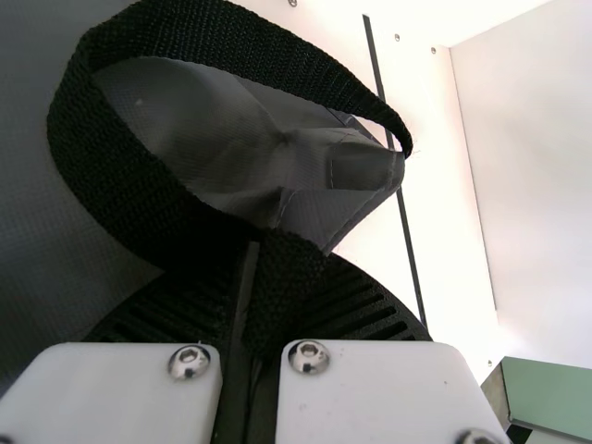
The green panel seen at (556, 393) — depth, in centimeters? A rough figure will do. 221 cm, roughly.
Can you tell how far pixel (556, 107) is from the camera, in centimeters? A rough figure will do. It's 67 cm away.
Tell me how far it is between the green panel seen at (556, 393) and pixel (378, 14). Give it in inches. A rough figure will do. Around 103 in.
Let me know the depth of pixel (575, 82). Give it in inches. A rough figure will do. Close to 26 in.
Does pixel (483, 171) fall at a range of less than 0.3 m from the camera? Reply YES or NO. NO
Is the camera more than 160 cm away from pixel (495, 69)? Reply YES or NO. NO
